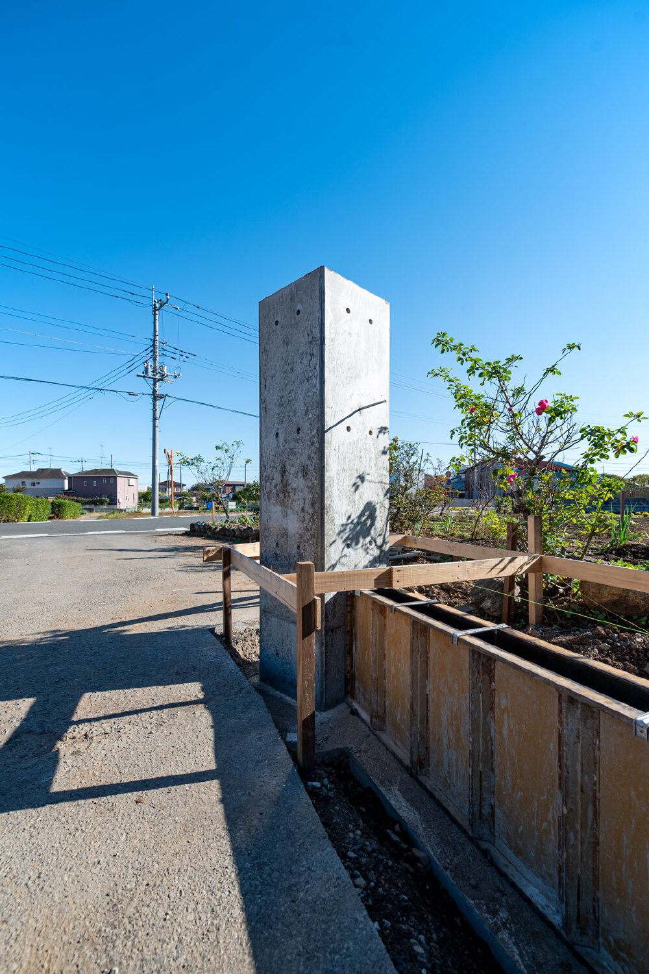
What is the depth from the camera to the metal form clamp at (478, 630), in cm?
206.1
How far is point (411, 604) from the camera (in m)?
2.555
